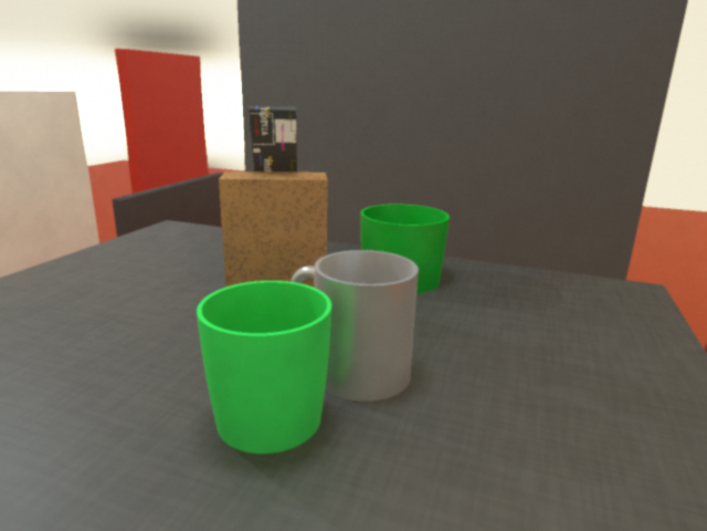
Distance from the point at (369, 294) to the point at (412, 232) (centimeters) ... 21 centimetres
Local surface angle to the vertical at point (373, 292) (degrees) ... 0 deg
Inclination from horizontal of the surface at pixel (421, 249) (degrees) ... 87 deg
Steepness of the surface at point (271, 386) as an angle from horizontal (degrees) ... 86 deg
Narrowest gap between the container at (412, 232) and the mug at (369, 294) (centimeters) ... 13 centimetres
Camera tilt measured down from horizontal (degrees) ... 20 deg
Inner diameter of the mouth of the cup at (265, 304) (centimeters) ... 8 centimetres
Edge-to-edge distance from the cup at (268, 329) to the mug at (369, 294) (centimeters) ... 1 centimetre
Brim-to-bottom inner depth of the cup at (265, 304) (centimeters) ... 9 centimetres
